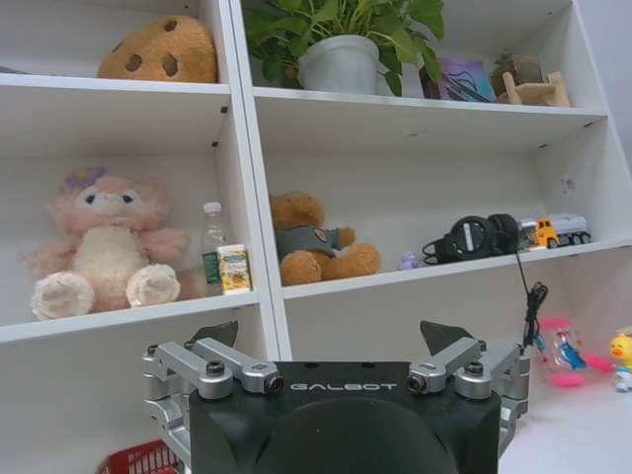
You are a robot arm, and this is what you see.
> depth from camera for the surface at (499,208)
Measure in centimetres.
113.5
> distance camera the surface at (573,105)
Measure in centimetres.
110.1
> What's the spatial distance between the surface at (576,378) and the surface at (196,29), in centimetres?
116.7
